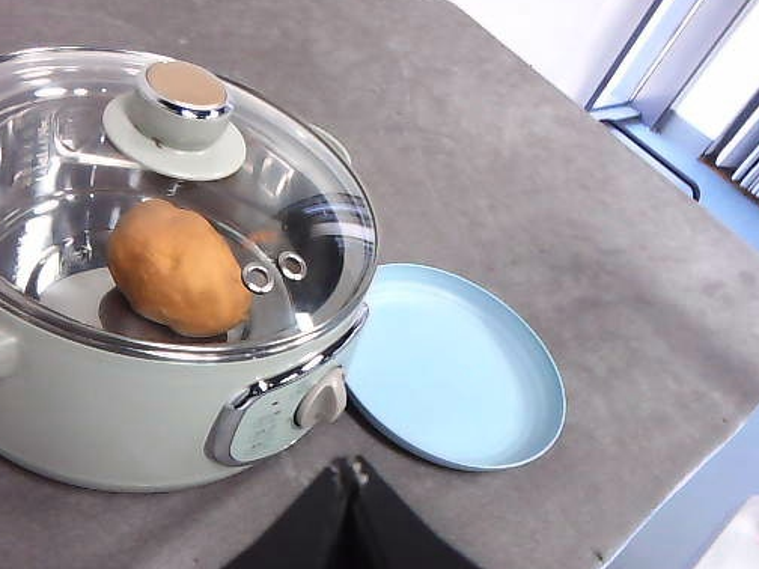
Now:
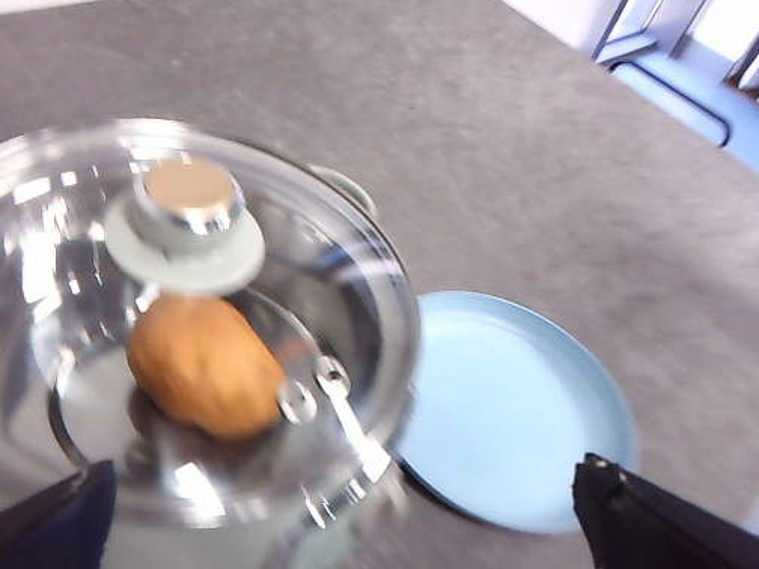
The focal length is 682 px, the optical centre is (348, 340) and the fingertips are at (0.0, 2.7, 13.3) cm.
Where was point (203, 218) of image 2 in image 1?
[196, 112]
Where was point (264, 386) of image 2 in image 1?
[230, 290]
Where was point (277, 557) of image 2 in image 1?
[223, 420]
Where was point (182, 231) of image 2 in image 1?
[175, 114]
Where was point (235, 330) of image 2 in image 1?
[210, 239]
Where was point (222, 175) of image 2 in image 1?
[217, 85]
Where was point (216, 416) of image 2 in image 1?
[182, 308]
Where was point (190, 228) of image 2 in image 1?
[182, 113]
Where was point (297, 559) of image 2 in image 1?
[240, 424]
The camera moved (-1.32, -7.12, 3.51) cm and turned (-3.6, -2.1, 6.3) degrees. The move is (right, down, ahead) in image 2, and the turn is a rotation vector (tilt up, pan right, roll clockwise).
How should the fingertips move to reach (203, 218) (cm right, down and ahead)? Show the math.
In image 1: (196, 112)
Lens distortion: small
With the camera's turn undone = (196, 112) rotated by (3.6, 2.1, -6.3) degrees = (192, 83)
Shift in y = 83 - 218 = -135 px
Pixels from centre = 83 - 340 = -257 px
Depth = (focal length * move down - pixels from centre * move ahead) / shift = (682 * (-7.12) - (-257) * 3.51) / (-135) = (-4855.84 - (-902.07)) / (-135) = -3953.77 / (-135) = 29.3 cm
Right of the camera = (x - centre x) * depth / focal length = (203 - 348) * 29.3 / 682 = -6.2 cm
Down from the camera = (y - centre y) * depth / focal length = (218 - 340) * 29.3 / 682 = -5.2 cm
From the fingertips = (right, down, depth) - fingertips = (-6.2, -5.2, 29.3) - (0.0, 2.7, 13.3) = (-6.2, -7.9, 16.0) cm
Between the fingers? no
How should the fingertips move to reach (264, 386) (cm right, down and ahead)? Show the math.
In image 1: (230, 290)
Lens distortion: small
With the camera's turn undone = (230, 290) rotated by (3.6, 2.1, -6.3) degrees = (248, 259)
Shift in y = 259 - 386 = -127 px
Pixels from centre = 259 - 340 = -81 px
Depth = (focal length * move down - pixels from centre * move ahead) / shift = (682 * (-7.12) - (-81) * 3.51) / (-127) = (-4855.84 - (-284.31)) / (-127) = -4571.53 / (-127) = 36.0 cm
Right of the camera = (x - centre x) * depth / focal length = (264 - 348) * 36.0 / 682 = -4.4 cm
Down from the camera = (y - centre y) * depth / focal length = (386 - 340) * 36.0 / 682 = 2.4 cm
From the fingertips = (right, down, depth) - fingertips = (-4.4, 2.4, 36.0) - (0.0, 2.7, 13.3) = (-4.4, -0.3, 22.7) cm
Between the fingers? no
